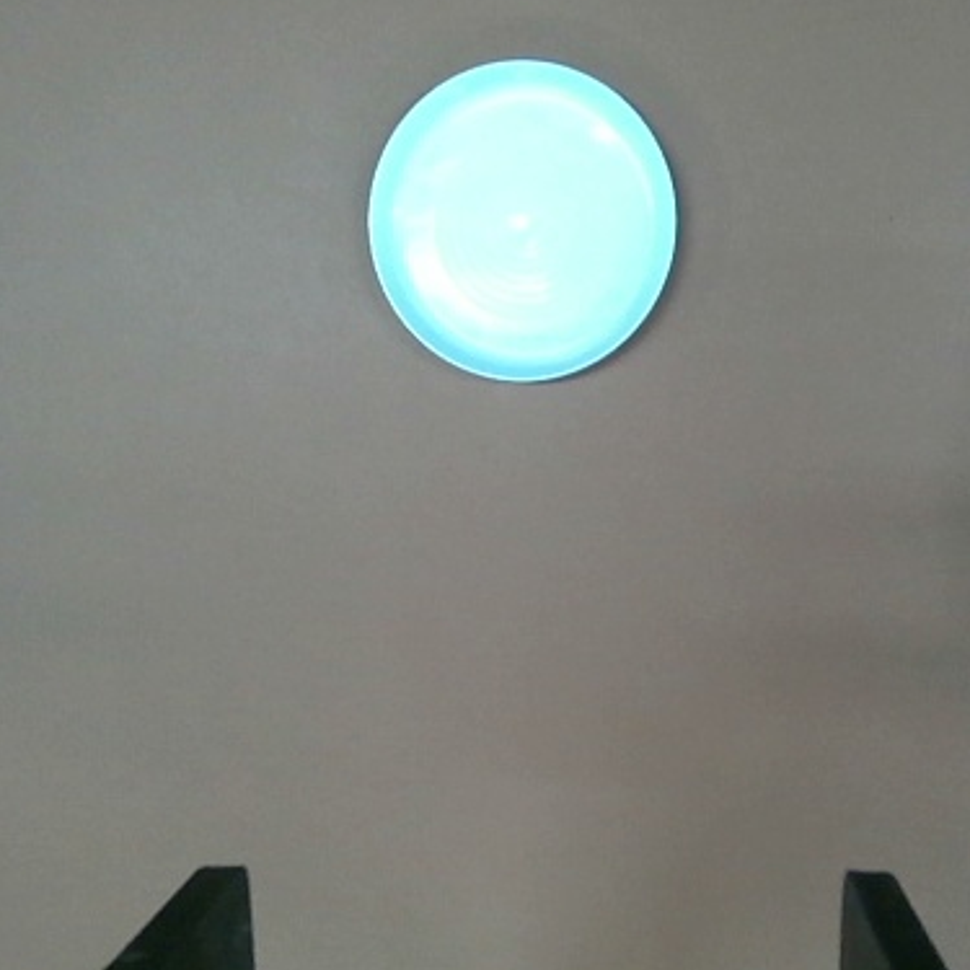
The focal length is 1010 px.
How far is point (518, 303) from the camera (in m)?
0.62
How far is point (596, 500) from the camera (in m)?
0.64
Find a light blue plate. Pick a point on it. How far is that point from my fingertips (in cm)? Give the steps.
Where the fingertips would meet: at (545, 928), depth ≈ 16.4 cm
Light blue plate: at (523, 190), depth ≈ 60.3 cm
Forward = object depth - fingertip depth = 60.3 - 16.4 = 43.9 cm
Right of the fingertips ≈ -4.1 cm
Down from the fingertips ≈ -27.9 cm
Straight-line distance = sqrt(forward^2 + right^2 + down^2) = sqrt(43.9^2 + (-4.1)^2 + (-27.9)^2) = 52.2 cm
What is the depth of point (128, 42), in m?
0.61
